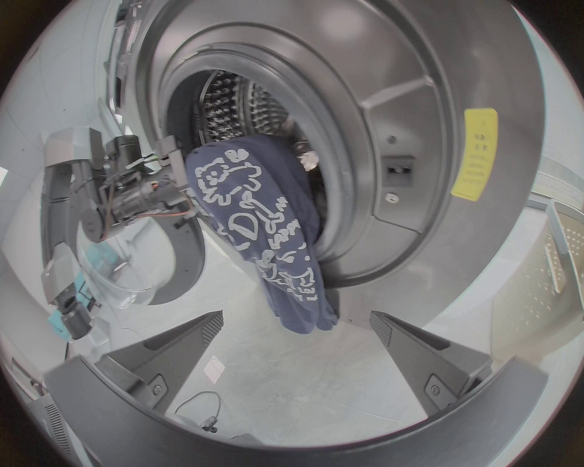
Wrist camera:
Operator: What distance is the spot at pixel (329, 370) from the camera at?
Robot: Roughly 0.344 m.
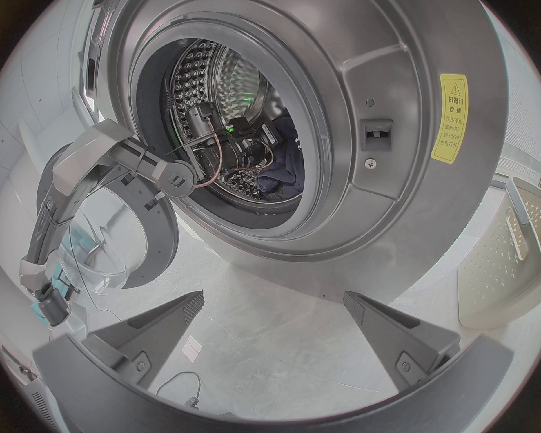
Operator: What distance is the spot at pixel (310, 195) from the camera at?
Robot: Roughly 0.141 m.
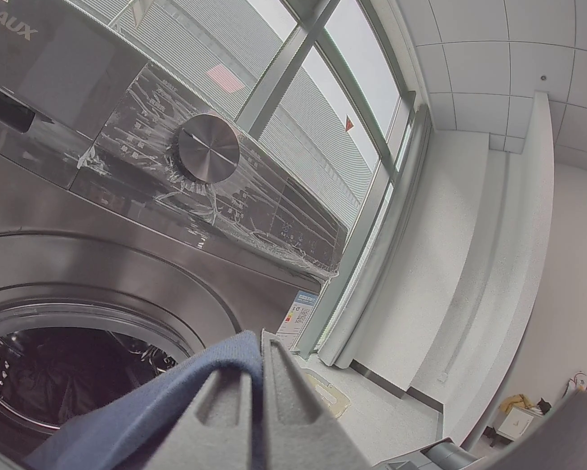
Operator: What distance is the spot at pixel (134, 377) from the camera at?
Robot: Roughly 0.360 m.
